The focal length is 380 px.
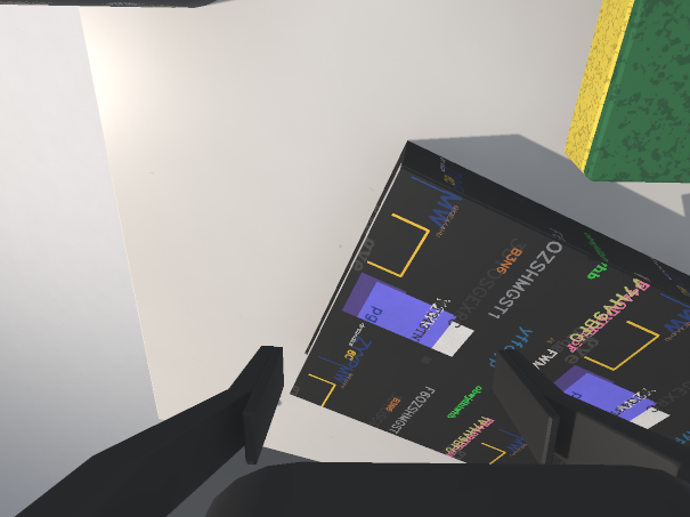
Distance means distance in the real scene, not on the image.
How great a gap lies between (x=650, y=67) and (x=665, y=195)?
0.245 feet

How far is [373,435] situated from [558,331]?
18.6cm

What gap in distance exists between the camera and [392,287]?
17.3 cm

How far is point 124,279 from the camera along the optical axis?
1.43 metres

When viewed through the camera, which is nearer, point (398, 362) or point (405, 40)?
point (405, 40)

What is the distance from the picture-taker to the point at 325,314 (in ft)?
0.78

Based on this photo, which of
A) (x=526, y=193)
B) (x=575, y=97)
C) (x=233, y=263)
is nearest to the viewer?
(x=575, y=97)

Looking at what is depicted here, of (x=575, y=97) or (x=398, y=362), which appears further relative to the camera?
(x=398, y=362)

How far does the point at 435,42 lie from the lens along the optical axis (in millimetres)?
150

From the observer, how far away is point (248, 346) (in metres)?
0.27

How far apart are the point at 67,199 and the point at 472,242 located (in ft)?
4.88

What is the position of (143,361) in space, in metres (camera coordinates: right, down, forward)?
(-0.889, 0.456, 1.690)

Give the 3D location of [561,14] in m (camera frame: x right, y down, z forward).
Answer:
(0.079, -0.089, 0.137)

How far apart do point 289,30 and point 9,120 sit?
55.82 inches

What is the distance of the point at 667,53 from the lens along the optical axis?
11.1 cm

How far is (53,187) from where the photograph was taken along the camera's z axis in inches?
49.82

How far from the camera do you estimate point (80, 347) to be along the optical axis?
172.0 cm

